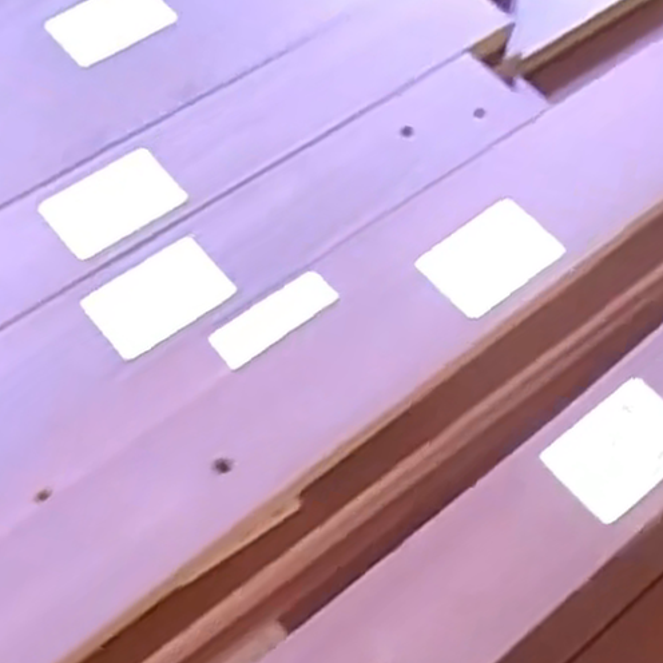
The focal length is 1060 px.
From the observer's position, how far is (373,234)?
525mm

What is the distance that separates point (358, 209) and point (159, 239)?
0.100 m

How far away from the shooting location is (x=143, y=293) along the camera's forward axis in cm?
51.2

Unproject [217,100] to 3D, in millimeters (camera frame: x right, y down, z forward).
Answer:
(-61, -124, 574)

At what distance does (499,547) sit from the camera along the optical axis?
1.410 feet

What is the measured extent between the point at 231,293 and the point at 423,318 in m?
0.094

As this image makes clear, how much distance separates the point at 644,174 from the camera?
53.6 centimetres

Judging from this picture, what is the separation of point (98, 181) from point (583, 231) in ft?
0.802

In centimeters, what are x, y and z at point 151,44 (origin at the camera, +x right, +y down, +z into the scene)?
(-10.0, -16.0, 59.9)

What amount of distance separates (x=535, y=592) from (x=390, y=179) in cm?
22.6

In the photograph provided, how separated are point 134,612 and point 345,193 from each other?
0.762 ft

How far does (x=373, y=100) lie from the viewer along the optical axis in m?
0.584

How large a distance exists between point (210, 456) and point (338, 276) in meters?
0.113

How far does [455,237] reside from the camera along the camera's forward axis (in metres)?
0.511

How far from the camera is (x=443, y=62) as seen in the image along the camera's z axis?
60.1 centimetres

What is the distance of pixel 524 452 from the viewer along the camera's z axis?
0.449 meters

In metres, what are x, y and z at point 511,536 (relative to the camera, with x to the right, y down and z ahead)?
(0.074, 0.084, 0.432)

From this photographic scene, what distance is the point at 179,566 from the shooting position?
43.4 centimetres
